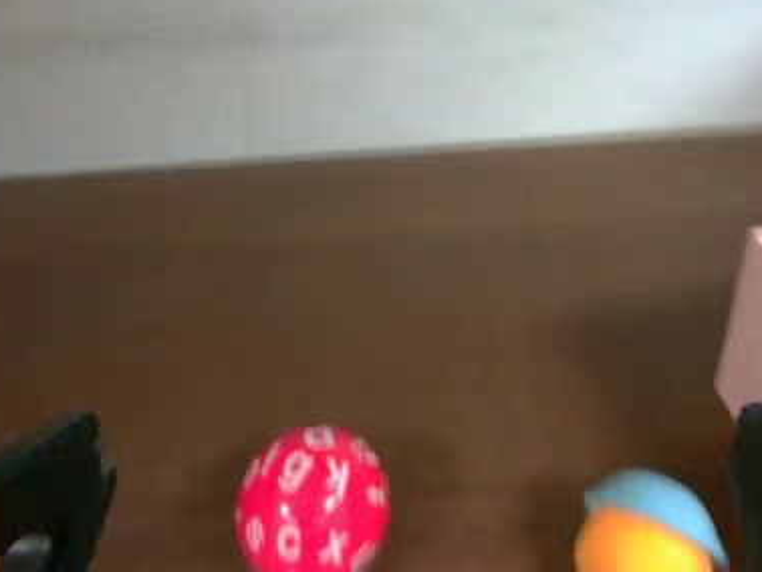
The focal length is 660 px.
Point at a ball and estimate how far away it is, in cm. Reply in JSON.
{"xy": [313, 496], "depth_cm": 24.2}
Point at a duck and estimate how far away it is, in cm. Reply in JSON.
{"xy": [650, 524], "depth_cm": 23.7}
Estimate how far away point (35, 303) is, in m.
0.467
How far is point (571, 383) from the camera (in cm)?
36.3
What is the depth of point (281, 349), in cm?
40.4
